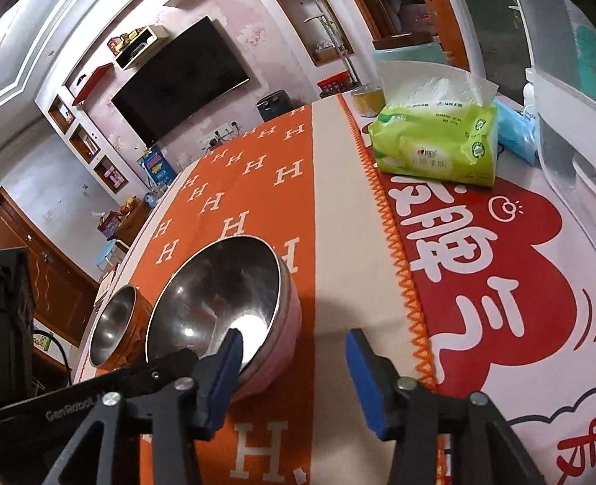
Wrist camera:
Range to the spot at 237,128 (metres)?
roughly 1.863 metres
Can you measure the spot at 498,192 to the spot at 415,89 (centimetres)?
roughly 13.1 centimetres
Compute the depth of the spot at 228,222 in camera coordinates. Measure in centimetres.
roughly 35.1 centimetres
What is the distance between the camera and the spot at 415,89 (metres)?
roughly 0.211 metres
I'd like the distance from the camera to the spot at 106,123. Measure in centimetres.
roughly 169.8 centimetres
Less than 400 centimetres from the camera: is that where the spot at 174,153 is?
yes
